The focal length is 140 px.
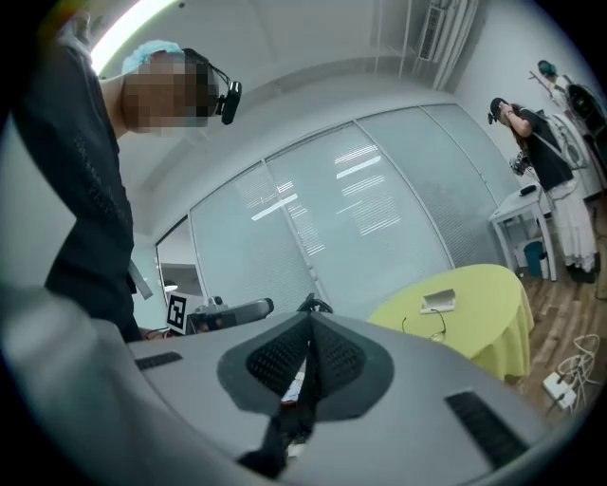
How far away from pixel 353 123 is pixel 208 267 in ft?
7.10

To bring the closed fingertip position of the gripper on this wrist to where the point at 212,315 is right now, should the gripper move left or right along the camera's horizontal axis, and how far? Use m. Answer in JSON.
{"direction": "left", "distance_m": 0.140}

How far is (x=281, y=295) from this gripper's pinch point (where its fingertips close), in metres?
1.09

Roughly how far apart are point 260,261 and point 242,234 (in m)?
0.31

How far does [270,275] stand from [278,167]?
103.2 cm

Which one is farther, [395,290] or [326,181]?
[326,181]

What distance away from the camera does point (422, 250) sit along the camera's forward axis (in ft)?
3.20

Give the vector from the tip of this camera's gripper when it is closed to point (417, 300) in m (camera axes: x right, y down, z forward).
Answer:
(0.642, 0.285, 0.550)

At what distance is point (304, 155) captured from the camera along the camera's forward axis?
4.231ft

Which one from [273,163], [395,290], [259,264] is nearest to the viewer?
[395,290]

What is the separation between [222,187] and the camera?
4.613ft

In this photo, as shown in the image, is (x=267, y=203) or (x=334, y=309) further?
(x=267, y=203)

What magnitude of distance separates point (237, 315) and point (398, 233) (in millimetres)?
1208

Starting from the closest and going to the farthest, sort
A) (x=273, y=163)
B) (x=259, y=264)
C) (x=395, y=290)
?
(x=395, y=290)
(x=259, y=264)
(x=273, y=163)

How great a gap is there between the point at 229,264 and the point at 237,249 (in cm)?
16.8

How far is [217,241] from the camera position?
51.02 inches

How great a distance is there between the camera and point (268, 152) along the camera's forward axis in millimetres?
1366

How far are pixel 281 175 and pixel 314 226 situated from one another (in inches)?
24.23

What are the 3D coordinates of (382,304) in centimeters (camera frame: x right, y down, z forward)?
(53.8, 44.4, 88.6)

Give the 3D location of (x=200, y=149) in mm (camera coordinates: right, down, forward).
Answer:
(-1549, -1346, 1608)

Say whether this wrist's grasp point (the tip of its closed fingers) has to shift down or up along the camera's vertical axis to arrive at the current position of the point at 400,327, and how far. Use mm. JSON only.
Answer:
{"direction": "down", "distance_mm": 346}

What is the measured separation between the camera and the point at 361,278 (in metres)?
1.03

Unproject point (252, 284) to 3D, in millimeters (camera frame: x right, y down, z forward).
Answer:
(-458, 374, 1161)

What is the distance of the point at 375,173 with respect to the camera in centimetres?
113.9

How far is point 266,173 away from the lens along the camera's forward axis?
1328 millimetres

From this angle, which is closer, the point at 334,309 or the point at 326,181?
the point at 334,309

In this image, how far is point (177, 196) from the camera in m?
1.55
